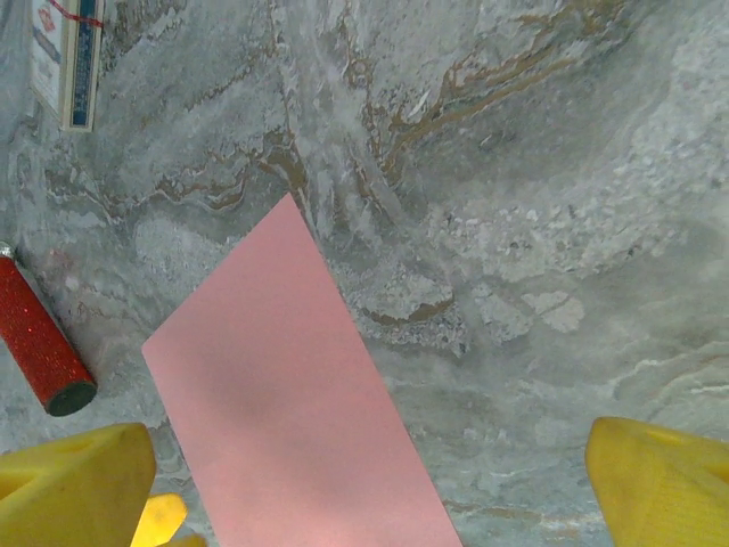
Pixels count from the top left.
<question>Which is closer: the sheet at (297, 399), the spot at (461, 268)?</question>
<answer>the spot at (461, 268)</answer>
